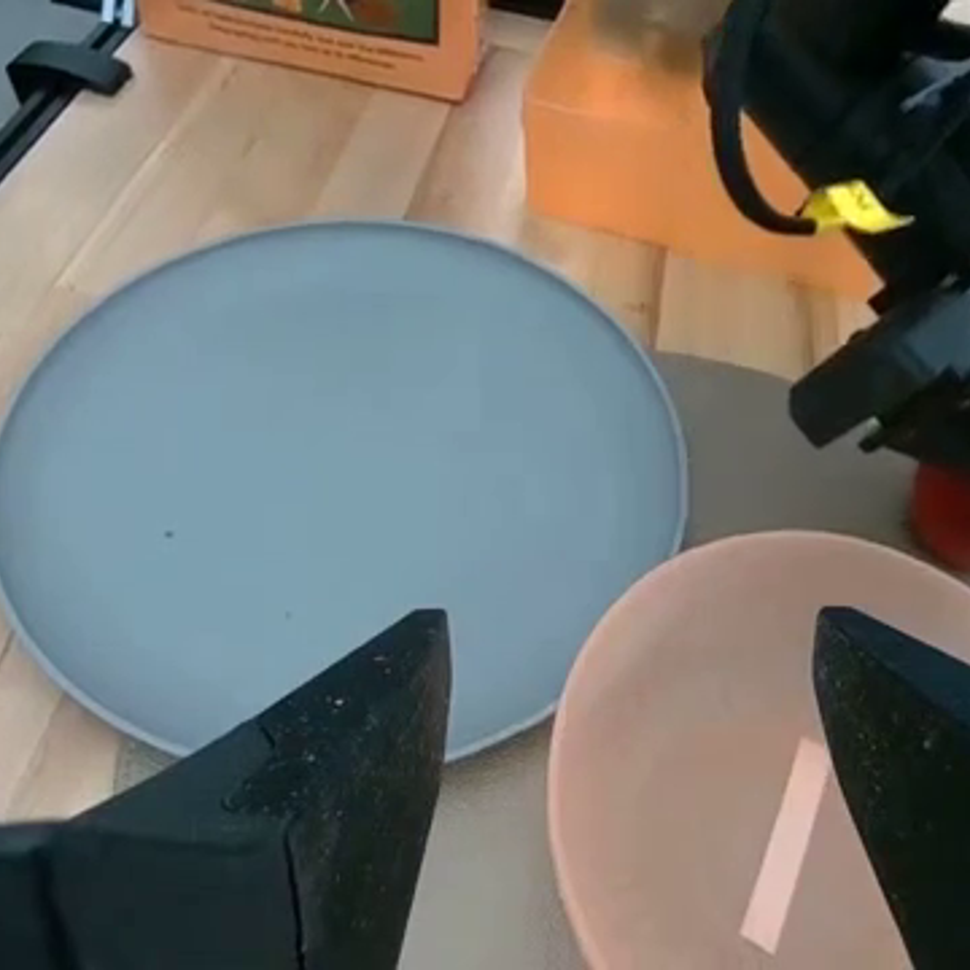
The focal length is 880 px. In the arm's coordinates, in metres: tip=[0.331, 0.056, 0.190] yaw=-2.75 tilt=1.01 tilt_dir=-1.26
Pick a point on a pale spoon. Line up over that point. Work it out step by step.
Pale spoon: at (790, 823)
Spot straight below the gripper: (510, 936)
Gap right in the picture ≈ 0.093 m
Gap up in the picture ≈ 0.037 m
Picture right, in the arm's axes = (cos(yaw), sin(yaw)) = (cos(-2.75), sin(-2.75)) = (-0.924, -0.382)
Picture up, in the arm's axes = (-sin(yaw), cos(yaw)) = (0.382, -0.924)
Move = gap right × picture right + gap up × picture up = 0.093 × (-0.924, -0.382) + 0.037 × (0.382, -0.924) = (-0.072, -0.070) m
New position = tip + move = (0.331, 0.056) + (-0.072, -0.070) = (0.259, -0.014) m
Length of the move = √((-0.072)² + (-0.070)²) = 0.100 m
Already lined up (within 0.02 m)? 0.100 ≥ 0.02, so no
